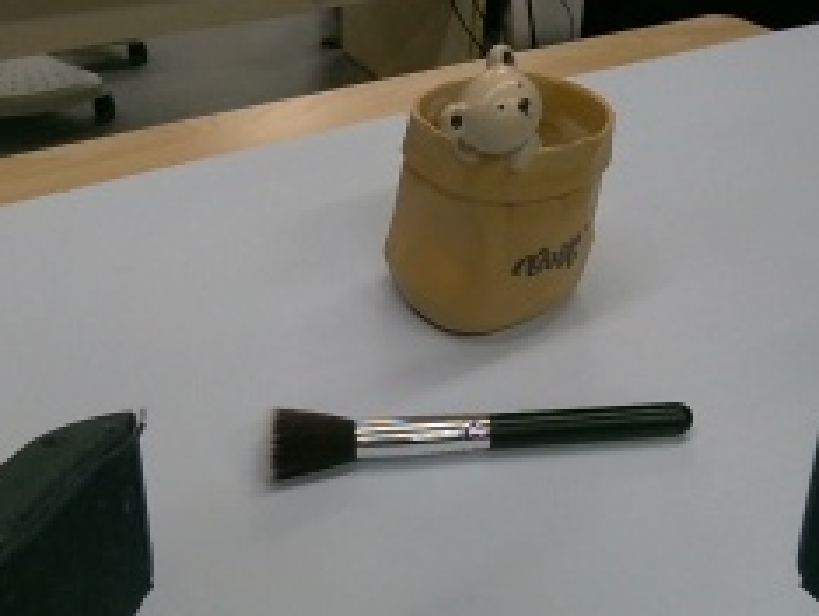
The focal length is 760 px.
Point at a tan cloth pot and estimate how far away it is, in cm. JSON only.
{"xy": [491, 236], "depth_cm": 27.2}
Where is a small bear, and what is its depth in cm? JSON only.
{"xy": [491, 120], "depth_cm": 23.7}
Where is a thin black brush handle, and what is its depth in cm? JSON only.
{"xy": [624, 421], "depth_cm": 26.2}
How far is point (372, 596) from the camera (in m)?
0.219
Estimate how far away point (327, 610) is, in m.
0.216
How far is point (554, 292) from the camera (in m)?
0.302
